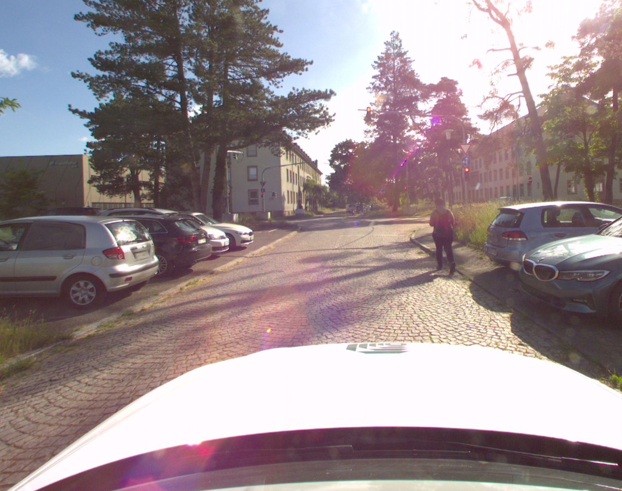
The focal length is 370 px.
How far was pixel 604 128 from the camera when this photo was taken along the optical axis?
20114 mm

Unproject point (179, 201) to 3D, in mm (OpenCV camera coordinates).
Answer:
(-18610, -6650, 57658)

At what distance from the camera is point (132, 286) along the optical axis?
766 cm

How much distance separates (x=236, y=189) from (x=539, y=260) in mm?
54149

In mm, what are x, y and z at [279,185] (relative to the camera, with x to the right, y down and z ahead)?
(-4298, -8906, 55569)

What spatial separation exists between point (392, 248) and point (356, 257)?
269 centimetres

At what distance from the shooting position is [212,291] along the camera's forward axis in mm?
7849

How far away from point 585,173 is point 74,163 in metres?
65.0

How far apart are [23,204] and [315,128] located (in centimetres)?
3658

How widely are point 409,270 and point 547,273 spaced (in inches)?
158

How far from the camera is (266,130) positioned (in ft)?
82.3

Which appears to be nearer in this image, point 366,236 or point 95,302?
point 95,302

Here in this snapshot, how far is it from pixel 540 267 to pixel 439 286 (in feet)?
7.48

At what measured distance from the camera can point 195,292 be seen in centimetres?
804

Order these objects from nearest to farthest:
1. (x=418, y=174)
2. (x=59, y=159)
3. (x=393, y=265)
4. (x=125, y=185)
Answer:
(x=393, y=265), (x=418, y=174), (x=125, y=185), (x=59, y=159)

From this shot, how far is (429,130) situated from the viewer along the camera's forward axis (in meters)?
40.8

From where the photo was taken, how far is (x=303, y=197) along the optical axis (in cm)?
7728

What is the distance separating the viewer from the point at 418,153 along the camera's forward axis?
36184mm

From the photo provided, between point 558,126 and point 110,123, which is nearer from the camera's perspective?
point 110,123

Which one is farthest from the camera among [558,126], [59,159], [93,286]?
[59,159]

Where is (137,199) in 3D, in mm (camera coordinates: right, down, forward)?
(-19871, -5637, 47465)

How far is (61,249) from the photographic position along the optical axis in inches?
271

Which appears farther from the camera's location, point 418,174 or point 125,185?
point 125,185
